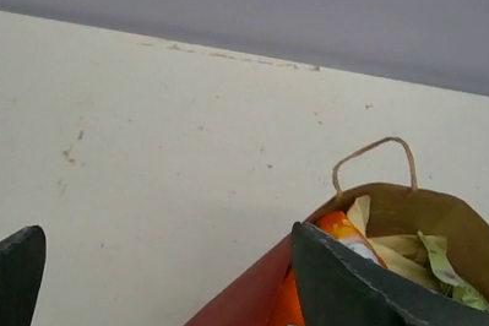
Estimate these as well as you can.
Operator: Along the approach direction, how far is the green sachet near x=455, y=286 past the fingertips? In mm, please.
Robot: 81 mm.
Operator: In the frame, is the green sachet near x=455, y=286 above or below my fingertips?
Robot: Below.
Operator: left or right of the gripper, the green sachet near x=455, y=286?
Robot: Right.
